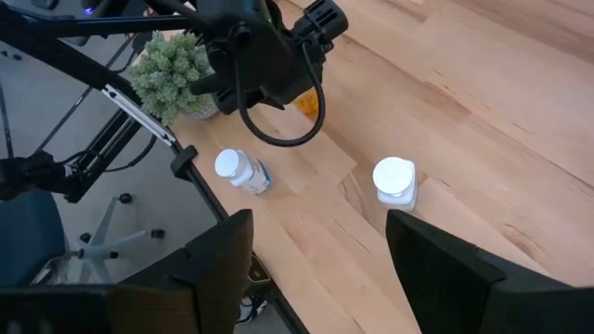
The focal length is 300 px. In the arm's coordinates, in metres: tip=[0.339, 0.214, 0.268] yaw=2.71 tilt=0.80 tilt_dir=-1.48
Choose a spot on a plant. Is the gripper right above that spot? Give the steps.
Plant: at (174, 64)
Where the gripper would land: (415, 250)
Error right in the image ≈ -0.302 m
Error up in the image ≈ 0.275 m
Image right, in the arm's axes = (cos(yaw), sin(yaw)) = (cos(2.71), sin(2.71)) = (-0.908, 0.418)
Image up, in the arm's axes = (-sin(yaw), cos(yaw)) = (-0.418, -0.908)
Move = error right × image right + error up × image up = -0.302 × (-0.908, 0.418) + 0.275 × (-0.418, -0.908) = (0.159, -0.376) m
Goal = tip + move = (0.339, 0.214) + (0.159, -0.376) = (0.498, -0.162) m
Distance to move = √(0.159² + (-0.376)²) = 0.408 m
Lined up (within 0.02 m)? 0.408 ≥ 0.02, so no
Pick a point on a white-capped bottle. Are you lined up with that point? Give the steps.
White-capped bottle: at (238, 167)
Where the gripper would land: (415, 250)
Error right in the image ≈ -0.199 m
Error up in the image ≈ 0.107 m
Image right, in the arm's axes = (cos(yaw), sin(yaw)) = (cos(2.71), sin(2.71)) = (-0.908, 0.418)
Image up, in the arm's axes = (-sin(yaw), cos(yaw)) = (-0.418, -0.908)
Move = error right × image right + error up × image up = -0.199 × (-0.908, 0.418) + 0.107 × (-0.418, -0.908) = (0.136, -0.180) m
Goal = tip + move = (0.339, 0.214) + (0.136, -0.180) = (0.475, 0.034) m
Distance to move = √(0.136² + (-0.180)²) = 0.226 m
Lined up (within 0.02 m)? 0.226 ≥ 0.02, so no
